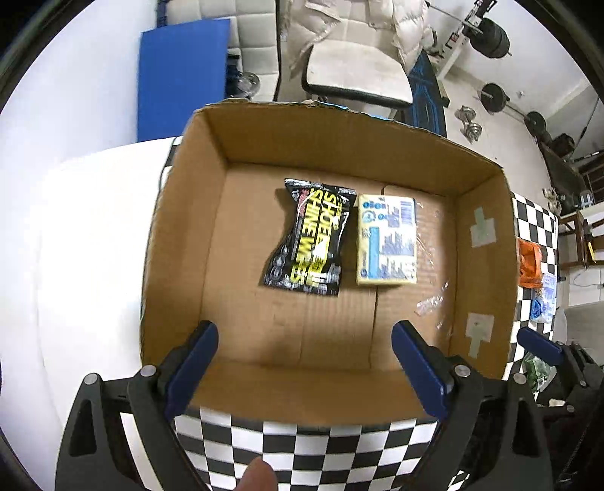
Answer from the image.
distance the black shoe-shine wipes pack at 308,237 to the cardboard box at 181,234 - 132 millimetres
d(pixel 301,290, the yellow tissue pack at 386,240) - 108 millimetres
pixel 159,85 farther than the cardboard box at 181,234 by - 270 millimetres
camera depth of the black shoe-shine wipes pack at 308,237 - 248 millimetres
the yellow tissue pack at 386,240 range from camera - 234 millimetres
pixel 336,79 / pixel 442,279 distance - 809 millimetres
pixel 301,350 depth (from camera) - 259 millimetres
